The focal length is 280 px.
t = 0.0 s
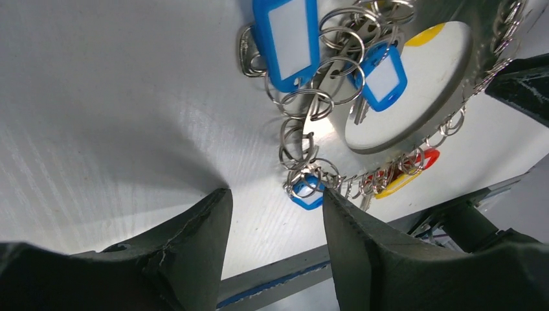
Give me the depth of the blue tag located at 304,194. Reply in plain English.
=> Roughly 19.3 cm.
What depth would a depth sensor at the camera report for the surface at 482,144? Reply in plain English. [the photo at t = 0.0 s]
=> Roughly 32.9 cm.
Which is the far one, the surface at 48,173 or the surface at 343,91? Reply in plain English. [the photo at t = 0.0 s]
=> The surface at 343,91 is the more distant one.
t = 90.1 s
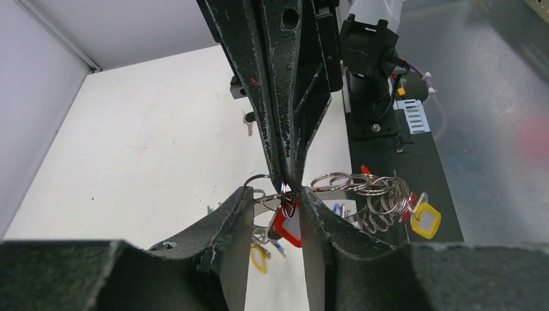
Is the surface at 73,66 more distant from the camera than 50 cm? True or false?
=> true
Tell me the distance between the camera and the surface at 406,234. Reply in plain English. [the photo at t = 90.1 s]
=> Around 38.1 cm.
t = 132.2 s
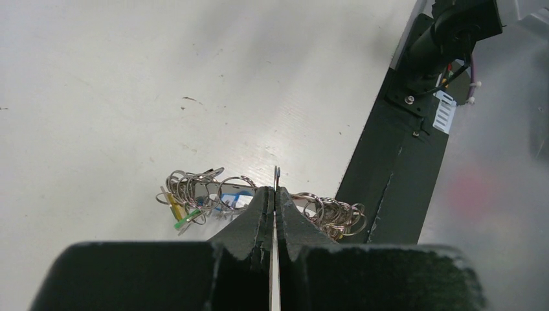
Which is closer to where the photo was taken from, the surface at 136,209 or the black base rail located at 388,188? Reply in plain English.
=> The surface at 136,209.
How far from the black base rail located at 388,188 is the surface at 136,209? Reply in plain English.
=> Somewhere around 32.9 cm.
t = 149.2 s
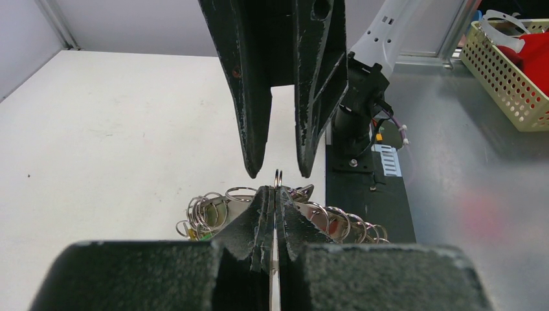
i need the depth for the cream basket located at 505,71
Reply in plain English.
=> Roughly 55.0 cm from the viewpoint.
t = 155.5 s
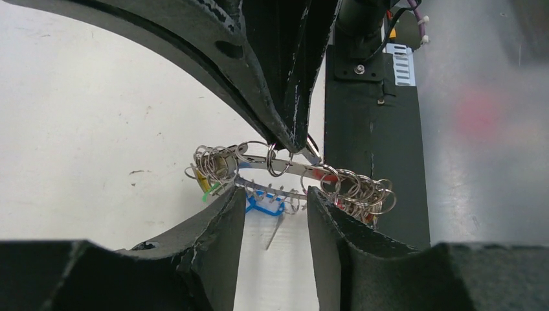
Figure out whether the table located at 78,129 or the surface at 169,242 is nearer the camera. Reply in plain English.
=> The surface at 169,242.
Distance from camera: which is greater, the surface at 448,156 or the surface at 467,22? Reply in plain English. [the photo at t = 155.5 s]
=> I think the surface at 467,22.
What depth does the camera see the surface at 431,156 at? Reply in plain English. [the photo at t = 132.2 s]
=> Roughly 41.8 cm from the viewpoint.
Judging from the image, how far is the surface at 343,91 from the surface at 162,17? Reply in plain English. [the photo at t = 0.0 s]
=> Approximately 8.6 cm.
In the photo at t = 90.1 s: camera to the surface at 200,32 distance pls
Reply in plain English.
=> Maybe 73.6 cm.
